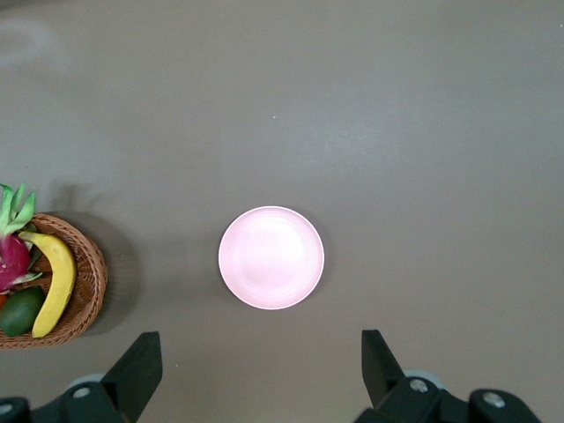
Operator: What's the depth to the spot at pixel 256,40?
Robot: 63.3cm or so.
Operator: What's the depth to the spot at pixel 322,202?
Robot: 65.7cm or so.
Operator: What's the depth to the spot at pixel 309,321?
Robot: 67.7cm or so.
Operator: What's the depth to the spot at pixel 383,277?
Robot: 66.8cm or so.
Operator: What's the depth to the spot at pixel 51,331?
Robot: 62.8cm or so.
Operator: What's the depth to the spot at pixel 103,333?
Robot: 68.2cm or so.
